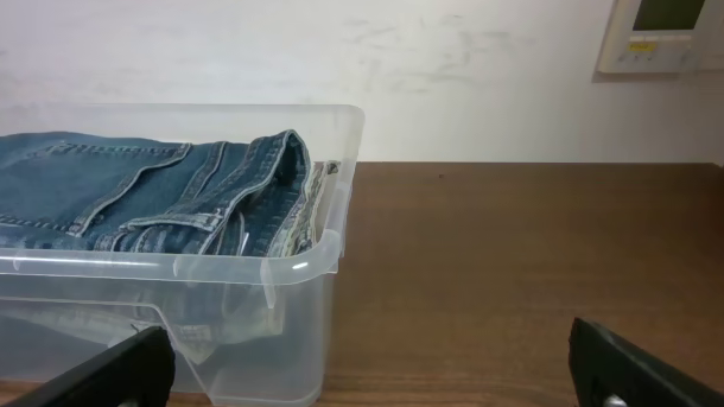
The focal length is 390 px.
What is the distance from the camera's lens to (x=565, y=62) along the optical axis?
0.55m

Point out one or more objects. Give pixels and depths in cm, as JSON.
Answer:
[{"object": "jeans", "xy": [134, 189], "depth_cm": 29.4}, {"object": "wall panel", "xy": [674, 29], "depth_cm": 51.5}]

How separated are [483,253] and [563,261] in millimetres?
81

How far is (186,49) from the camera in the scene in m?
0.55

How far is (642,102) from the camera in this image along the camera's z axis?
0.57m

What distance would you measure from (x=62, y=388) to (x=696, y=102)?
30.21 inches

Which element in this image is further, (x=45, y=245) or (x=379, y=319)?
(x=379, y=319)

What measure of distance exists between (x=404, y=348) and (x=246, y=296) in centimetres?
15.7

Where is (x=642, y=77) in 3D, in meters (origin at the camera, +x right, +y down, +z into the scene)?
(0.402, -0.180, 0.556)

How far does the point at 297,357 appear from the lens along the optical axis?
23.9cm

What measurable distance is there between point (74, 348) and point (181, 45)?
450 millimetres

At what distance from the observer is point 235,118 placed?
426 mm

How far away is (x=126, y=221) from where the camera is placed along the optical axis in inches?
9.90

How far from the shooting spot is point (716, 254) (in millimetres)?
418

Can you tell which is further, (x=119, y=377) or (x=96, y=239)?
(x=96, y=239)

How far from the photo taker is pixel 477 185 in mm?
556

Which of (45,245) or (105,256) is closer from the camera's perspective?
(105,256)

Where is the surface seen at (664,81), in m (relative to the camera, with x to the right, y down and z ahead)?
(0.434, -0.176, 0.558)
